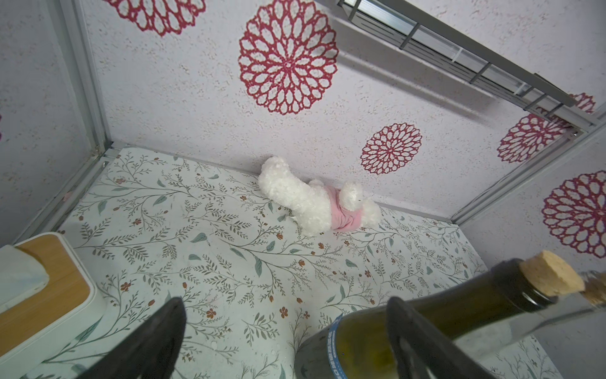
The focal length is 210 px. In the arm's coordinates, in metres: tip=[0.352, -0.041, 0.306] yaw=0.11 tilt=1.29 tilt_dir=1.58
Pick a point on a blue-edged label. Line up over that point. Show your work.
Blue-edged label: at (331, 348)
Going straight down, the gripper lands: below the picture
Error right in the picture ≈ 0.115 m
Error up in the picture ≈ 0.022 m
Picture right, in the arm's axes = (cos(yaw), sin(yaw)) = (cos(0.11), sin(0.11)) = (0.994, 0.110)
Picture up, in the arm's axes = (-sin(yaw), cos(yaw)) = (-0.110, 0.994)
Move = error right * picture right + error up * picture up = 0.115 * (0.994, 0.110) + 0.022 * (-0.110, 0.994) = (0.112, 0.035) m
Target = tip + move = (0.352, -0.041) + (0.112, 0.035) = (0.464, -0.006) m
Length of the move = sqrt(0.112^2 + 0.035^2) = 0.117 m
Lined up before the move (within 0.02 m)? 0.117 >= 0.02, so no
